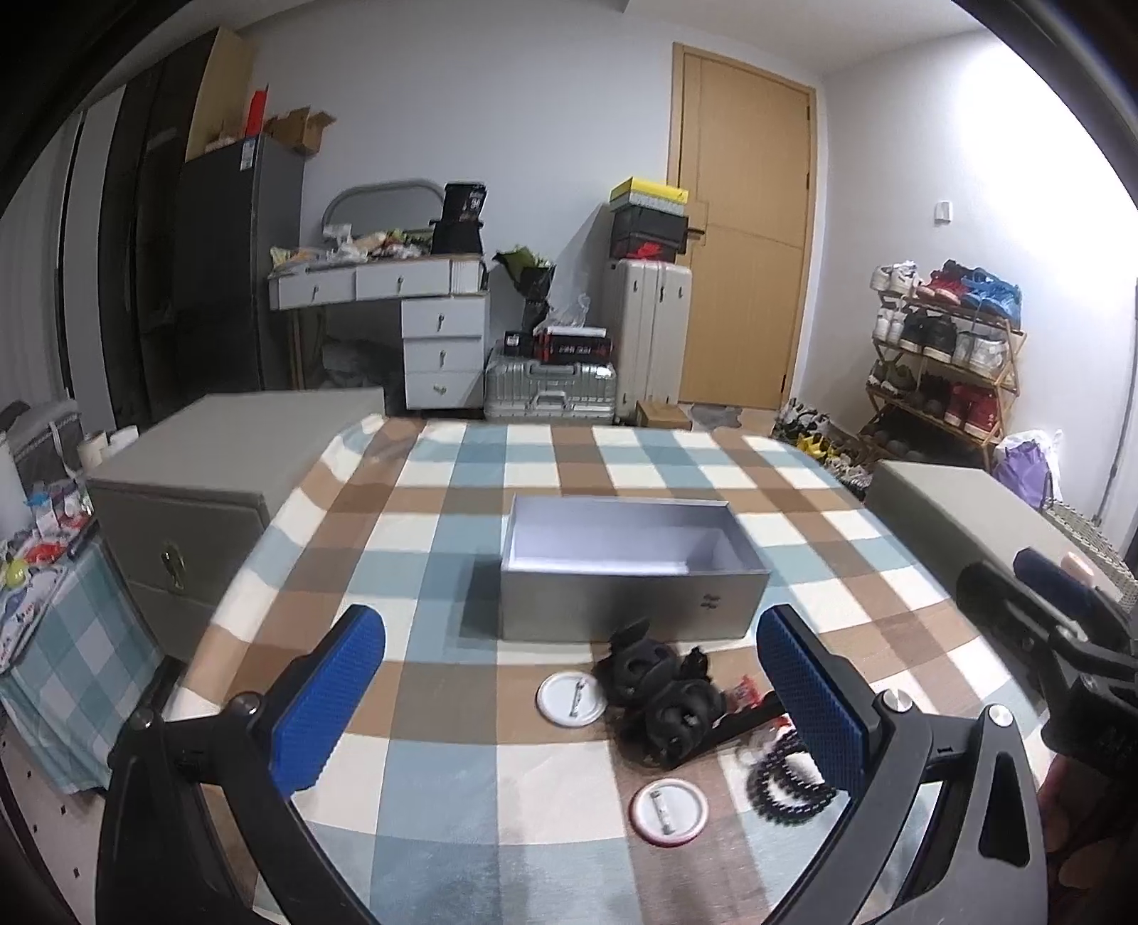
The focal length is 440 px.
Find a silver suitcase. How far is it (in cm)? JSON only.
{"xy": [523, 390], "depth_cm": 153.3}
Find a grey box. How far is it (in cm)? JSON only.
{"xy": [578, 583], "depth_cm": 26.8}
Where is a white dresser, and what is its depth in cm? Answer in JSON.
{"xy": [444, 307], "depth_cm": 157.9}
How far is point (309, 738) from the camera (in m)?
0.063
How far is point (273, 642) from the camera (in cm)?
25.4
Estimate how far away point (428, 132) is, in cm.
153.6
